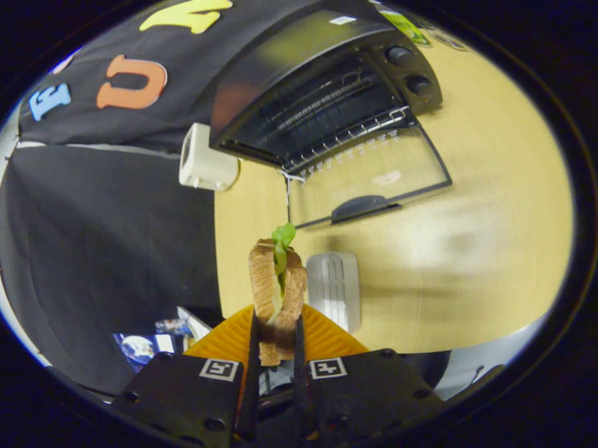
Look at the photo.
Depth of the white boxy appliance at x=204, y=163 from the viewer?
(A) 45.3 cm (B) 22.7 cm (C) 90.2 cm
=> (A) 45.3 cm
Depth of the white ribbed tray at x=334, y=287 from the viewer?
(A) 23.1 cm (B) 14.1 cm
=> (A) 23.1 cm
Depth of the orange ridged plate at x=222, y=341 from the viewer?
(A) 17.8 cm (B) 12.0 cm (C) 26.4 cm (D) 8.1 cm
=> (D) 8.1 cm
Depth of point x=236, y=111 from the viewer?
(A) 42.8 cm (B) 87.1 cm (C) 21.0 cm (D) 10.3 cm
=> (C) 21.0 cm
Depth of point x=415, y=339 from the viewer?
(A) 32.9 cm (B) 58.5 cm (C) 18.5 cm
=> (C) 18.5 cm
